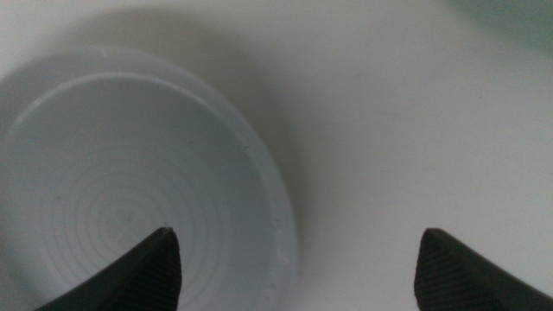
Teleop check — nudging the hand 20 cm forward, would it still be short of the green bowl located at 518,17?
no
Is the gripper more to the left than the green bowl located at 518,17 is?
yes
